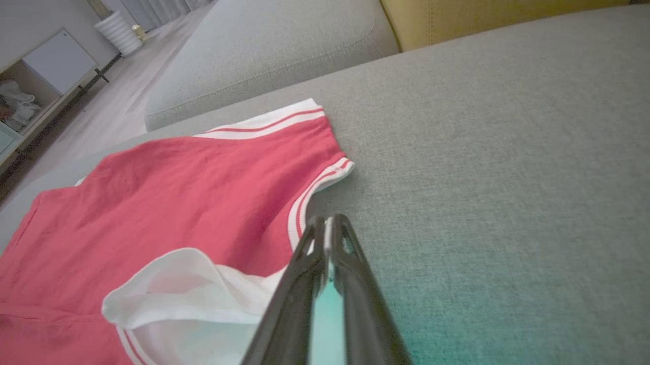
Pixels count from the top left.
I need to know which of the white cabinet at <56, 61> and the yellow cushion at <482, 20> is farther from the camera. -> white cabinet
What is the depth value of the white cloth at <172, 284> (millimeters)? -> 127
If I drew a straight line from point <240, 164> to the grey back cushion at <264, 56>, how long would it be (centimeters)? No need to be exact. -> 35
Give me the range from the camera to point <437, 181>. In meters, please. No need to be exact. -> 0.16
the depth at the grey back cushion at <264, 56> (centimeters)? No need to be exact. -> 46
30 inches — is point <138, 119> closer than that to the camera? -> no
